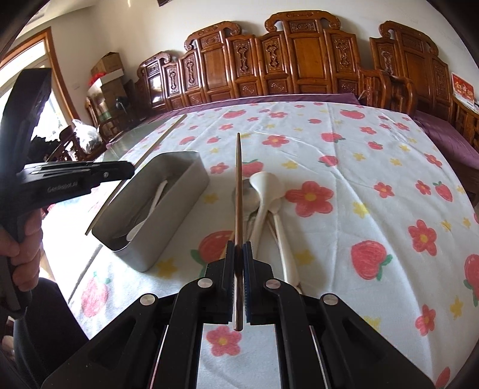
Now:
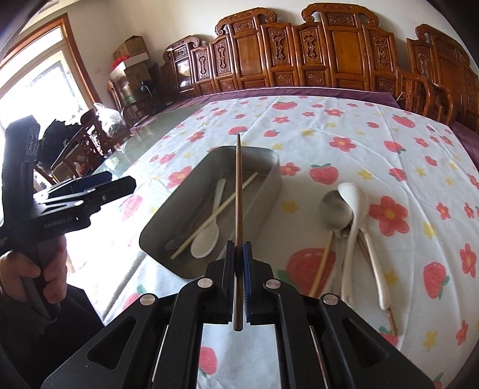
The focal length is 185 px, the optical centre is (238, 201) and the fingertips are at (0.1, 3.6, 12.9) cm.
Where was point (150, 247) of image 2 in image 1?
[102, 237]
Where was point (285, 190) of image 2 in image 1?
[210, 185]
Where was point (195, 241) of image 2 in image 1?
[131, 230]
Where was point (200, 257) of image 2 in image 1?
[130, 241]
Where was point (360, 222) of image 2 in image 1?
[268, 205]
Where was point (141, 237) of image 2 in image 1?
[94, 228]
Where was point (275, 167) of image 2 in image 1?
[194, 166]
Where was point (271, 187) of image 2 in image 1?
[191, 182]
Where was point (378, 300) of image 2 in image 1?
[283, 277]
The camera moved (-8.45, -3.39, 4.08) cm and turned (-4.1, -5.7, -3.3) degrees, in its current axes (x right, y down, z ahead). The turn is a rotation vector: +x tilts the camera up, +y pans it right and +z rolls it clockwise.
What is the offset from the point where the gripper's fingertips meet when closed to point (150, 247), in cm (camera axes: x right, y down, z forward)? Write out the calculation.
Same point in image 1: (102, 237)
Lens distortion: significant, but it mostly cancels in the depth
Without the rotation = (102, 237) rotated by (4.1, 5.7, 3.3) degrees = (128, 215)
Shift in y = 215 - 247 = -32 px
Pixels from centre = 215 - 201 = 14 px
Depth = (focal length · move down - pixels from centre · move ahead) / shift = (185 · (-3.39) - 14 · 4.08) / (-32) = (-627.15 - 57.12) / (-32) = -684.27 / (-32) = 21.4 cm
Right of the camera ≈ -11.3 cm
Down from the camera ≈ 5.9 cm
Offset = (right, down, depth) - fingertips = (-11.3, 5.9, 21.4) - (0.1, 3.6, 12.9) = (-11.4, 2.3, 8.5) cm
If I closed now, would that point be between the fingertips? no
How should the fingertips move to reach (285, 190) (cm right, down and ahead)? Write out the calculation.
Same point in image 1: (210, 185)
Lens distortion: small
Without the rotation = (210, 185) rotated by (4.1, 5.7, 3.3) degrees = (230, 171)
Shift in x = 230 - 285 = -55 px
Pixels from centre = 230 - 238 = -8 px
Depth = (focal length · move right - pixels from centre · move ahead) / shift = (185 · (-8.45) - (-8) · 4.08) / (-55) = (-1563.25 - (-32.64)) / (-55) = -1530.61 / (-55) = 27.8 cm
Right of the camera ≈ 7.3 cm
Down from the camera ≈ -1.8 cm
Offset = (right, down, depth) - fingertips = (7.3, -1.8, 27.8) - (0.1, 3.6, 12.9) = (7.2, -5.4, 14.9) cm
If I closed now, would that point be between the fingertips? no
